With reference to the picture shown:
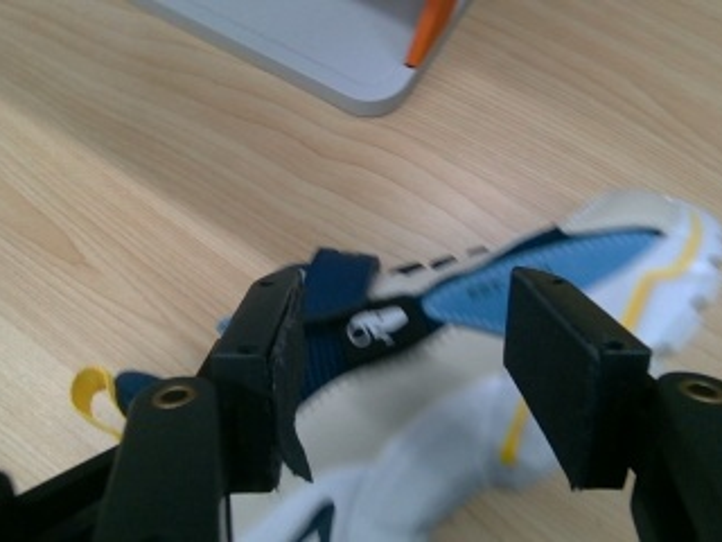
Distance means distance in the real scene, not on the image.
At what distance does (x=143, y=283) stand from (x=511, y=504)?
0.18m

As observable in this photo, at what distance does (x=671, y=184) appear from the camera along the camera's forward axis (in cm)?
23.8

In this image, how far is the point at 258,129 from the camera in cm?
24.8

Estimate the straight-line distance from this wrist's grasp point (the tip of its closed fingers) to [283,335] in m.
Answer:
0.04

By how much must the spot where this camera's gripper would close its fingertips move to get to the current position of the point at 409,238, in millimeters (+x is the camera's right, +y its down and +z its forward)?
(13, -22, 117)

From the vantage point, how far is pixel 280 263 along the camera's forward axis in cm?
22.5

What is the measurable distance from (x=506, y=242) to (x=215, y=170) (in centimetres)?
14.4

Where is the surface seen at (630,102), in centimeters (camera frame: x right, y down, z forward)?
(14.0, -8.7, 25.2)

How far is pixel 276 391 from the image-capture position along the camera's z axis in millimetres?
73

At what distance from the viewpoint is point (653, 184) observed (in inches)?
9.35

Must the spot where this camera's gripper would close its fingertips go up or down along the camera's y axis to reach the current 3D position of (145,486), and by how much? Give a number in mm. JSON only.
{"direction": "down", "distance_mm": 17}

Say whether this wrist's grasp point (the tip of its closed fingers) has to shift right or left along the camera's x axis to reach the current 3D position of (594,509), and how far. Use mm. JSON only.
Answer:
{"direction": "right", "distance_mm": 83}

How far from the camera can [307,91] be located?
0.25 metres

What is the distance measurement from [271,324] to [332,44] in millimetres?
216

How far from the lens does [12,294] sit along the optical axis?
22.1 centimetres

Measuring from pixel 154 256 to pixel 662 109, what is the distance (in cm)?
26.4

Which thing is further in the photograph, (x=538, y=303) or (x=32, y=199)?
(x=32, y=199)

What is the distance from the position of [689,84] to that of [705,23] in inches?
1.73

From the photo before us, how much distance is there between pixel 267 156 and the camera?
243 millimetres

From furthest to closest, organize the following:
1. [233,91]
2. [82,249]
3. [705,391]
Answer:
[233,91] > [82,249] > [705,391]

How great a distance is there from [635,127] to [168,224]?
0.777ft

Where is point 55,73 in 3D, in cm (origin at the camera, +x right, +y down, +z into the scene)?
(-16.2, -10.5, 25.9)

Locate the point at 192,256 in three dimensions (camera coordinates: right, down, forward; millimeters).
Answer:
(-77, -7, 226)

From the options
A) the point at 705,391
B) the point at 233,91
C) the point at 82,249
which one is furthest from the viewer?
the point at 233,91

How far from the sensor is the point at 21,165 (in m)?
0.24

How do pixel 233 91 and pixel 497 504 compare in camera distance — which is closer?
pixel 497 504
